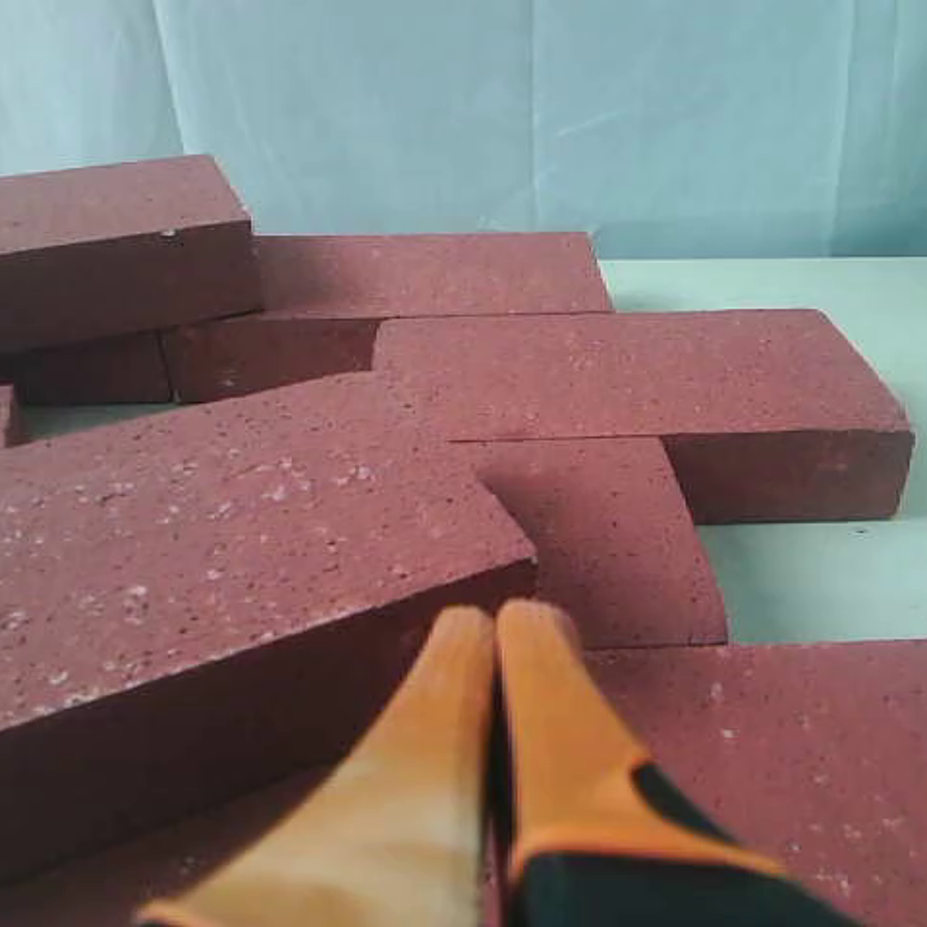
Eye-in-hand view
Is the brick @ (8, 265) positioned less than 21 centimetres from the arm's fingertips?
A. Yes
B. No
B. No
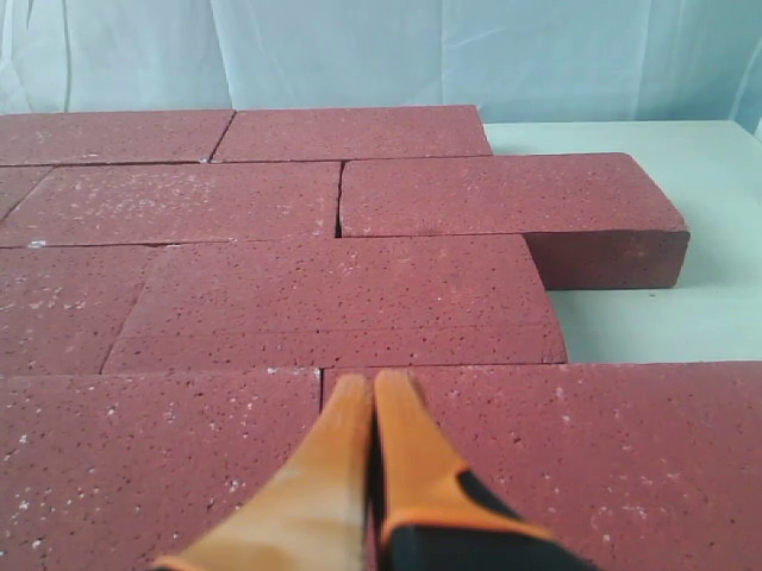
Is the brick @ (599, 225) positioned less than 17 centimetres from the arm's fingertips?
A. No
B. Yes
A. No
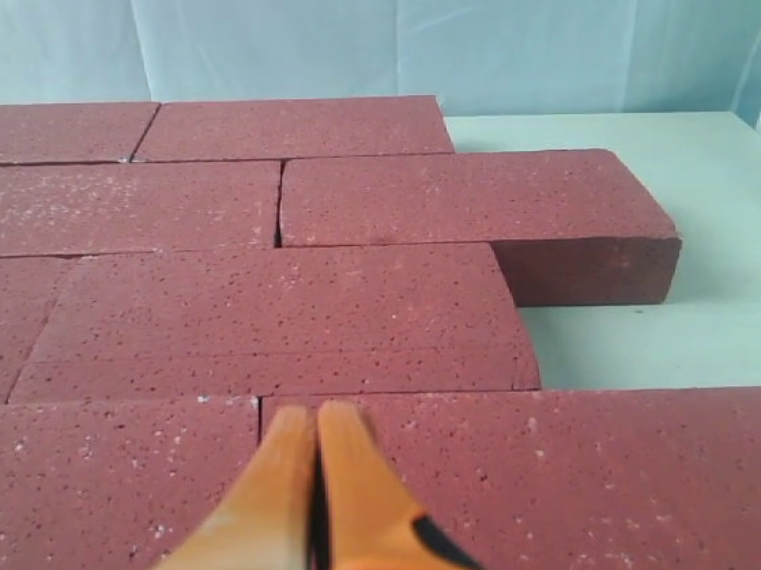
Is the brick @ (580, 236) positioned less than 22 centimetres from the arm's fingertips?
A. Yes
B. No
B. No
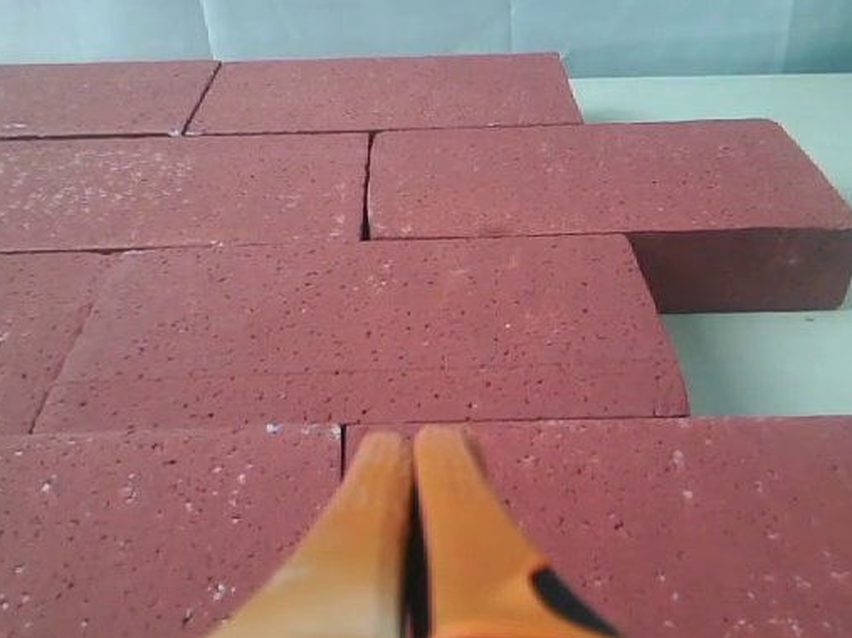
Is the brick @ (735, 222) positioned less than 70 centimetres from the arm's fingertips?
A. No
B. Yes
B. Yes
